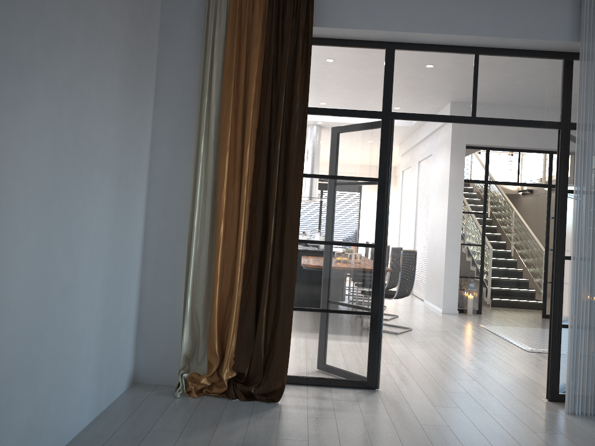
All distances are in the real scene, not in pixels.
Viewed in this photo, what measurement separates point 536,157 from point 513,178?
1.70ft

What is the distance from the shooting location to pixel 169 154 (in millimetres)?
3811

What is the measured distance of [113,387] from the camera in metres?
3.34

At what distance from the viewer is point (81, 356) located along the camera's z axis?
9.23 ft

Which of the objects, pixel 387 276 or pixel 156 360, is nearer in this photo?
pixel 156 360

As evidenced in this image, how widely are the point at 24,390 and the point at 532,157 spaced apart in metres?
8.08

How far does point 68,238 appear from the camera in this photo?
8.43 ft

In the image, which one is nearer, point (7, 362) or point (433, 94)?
point (7, 362)

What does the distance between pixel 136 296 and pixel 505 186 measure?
12.3m

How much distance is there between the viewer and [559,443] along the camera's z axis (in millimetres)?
3114

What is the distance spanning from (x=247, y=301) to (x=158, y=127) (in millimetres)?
1442

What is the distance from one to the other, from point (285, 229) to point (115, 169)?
1194mm

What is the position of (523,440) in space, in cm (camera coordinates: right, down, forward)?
(137, 140, 312)

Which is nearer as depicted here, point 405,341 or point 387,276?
point 405,341

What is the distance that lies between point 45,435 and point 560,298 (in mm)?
3570

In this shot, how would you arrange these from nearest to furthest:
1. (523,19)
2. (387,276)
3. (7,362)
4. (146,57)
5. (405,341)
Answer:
1. (7,362)
2. (146,57)
3. (523,19)
4. (405,341)
5. (387,276)

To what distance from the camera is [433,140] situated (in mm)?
9381

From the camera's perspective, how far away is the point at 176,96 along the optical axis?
3.83m

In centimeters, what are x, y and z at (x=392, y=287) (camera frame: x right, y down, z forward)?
(137, 112, 746)

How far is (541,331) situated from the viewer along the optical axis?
22.5 feet

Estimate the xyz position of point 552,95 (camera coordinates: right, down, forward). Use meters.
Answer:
(1.99, -0.89, 4.02)

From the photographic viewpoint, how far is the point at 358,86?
404cm

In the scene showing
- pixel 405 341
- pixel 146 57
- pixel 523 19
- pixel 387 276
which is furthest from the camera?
pixel 387 276
